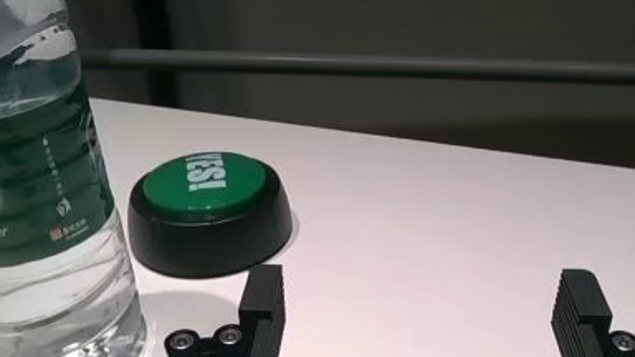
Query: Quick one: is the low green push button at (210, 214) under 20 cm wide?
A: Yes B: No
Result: A
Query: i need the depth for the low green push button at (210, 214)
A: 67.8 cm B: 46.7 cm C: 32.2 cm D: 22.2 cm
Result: C
